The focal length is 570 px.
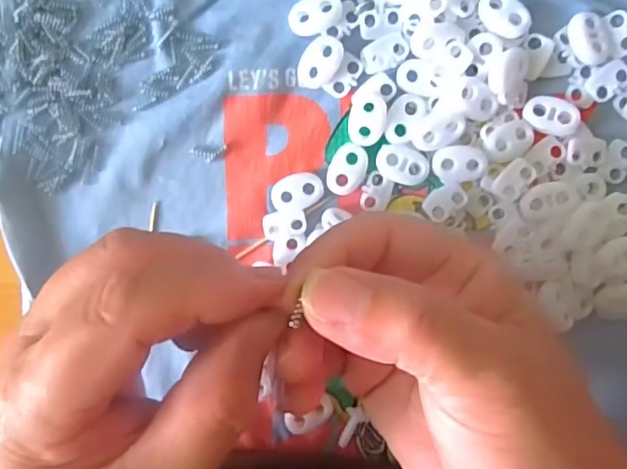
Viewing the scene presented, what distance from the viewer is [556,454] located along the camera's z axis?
16.0 centimetres

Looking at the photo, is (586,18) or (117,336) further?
(586,18)

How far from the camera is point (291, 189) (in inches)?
9.64

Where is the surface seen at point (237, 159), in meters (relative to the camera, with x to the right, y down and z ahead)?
(-0.033, -0.033, 0.246)

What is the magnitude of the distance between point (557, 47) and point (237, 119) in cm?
13.7

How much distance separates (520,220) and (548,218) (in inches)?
0.44

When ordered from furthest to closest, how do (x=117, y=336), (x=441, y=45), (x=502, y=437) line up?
(x=441, y=45) → (x=502, y=437) → (x=117, y=336)

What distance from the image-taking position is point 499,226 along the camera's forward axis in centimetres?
25.0

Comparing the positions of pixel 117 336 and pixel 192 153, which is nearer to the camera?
pixel 117 336

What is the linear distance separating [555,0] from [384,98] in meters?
0.082

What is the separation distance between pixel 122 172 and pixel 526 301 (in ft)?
0.551

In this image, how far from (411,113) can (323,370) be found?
122 mm

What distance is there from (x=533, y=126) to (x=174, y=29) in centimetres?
15.6

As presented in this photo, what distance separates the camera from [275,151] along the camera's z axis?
0.805 feet

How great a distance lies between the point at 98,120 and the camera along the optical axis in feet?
0.793

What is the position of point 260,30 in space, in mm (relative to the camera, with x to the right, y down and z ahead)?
(-22, -86, 235)

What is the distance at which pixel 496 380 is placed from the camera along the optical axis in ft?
0.496

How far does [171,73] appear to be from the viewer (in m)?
0.237

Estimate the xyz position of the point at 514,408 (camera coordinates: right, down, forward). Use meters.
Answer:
(0.051, 0.044, 0.153)

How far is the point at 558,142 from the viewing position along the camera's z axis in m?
0.243

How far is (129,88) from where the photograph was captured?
240mm

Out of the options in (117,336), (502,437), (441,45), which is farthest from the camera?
(441,45)

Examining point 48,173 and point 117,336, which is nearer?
point 117,336
